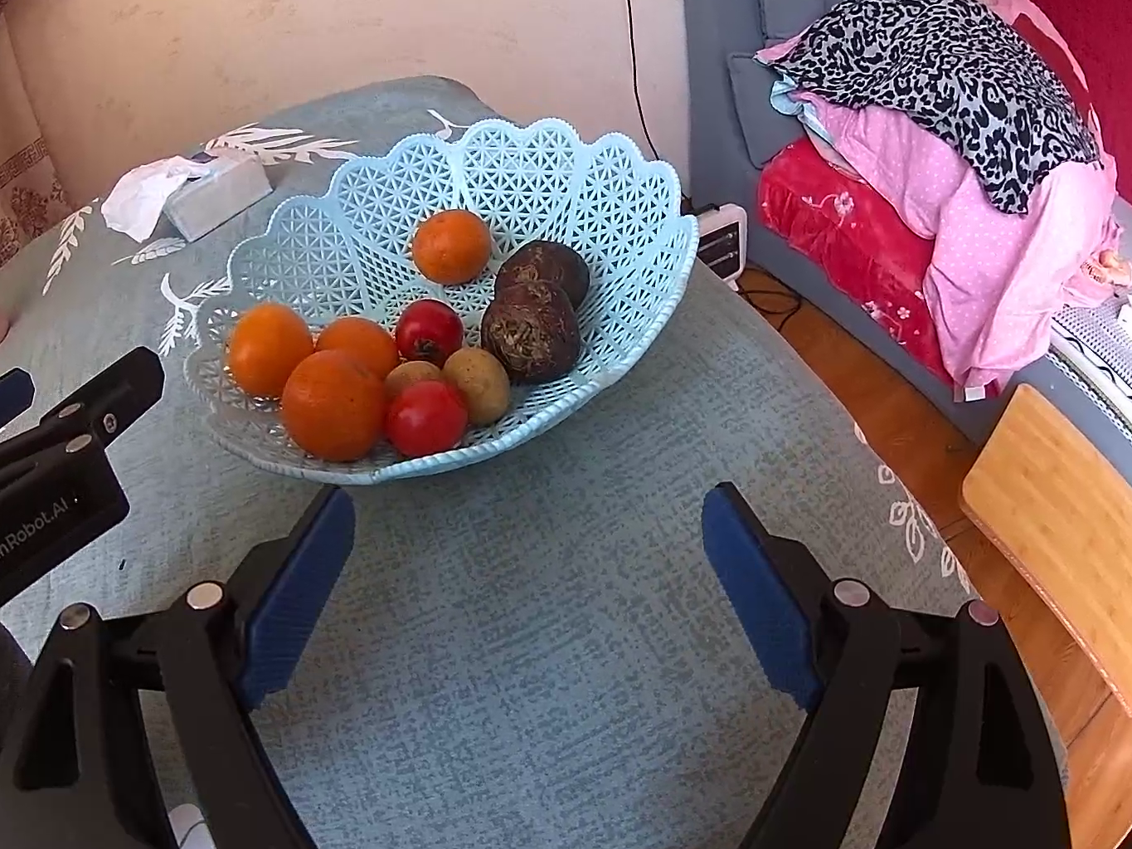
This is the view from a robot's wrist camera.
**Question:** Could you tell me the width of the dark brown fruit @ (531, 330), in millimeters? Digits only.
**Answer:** 37

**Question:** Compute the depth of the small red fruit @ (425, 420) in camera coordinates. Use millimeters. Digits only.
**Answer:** 160

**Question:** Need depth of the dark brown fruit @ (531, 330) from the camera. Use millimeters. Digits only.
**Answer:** 182

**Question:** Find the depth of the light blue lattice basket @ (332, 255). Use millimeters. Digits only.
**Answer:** 262

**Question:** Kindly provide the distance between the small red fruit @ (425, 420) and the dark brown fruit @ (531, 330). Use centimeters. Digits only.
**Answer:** 5.0

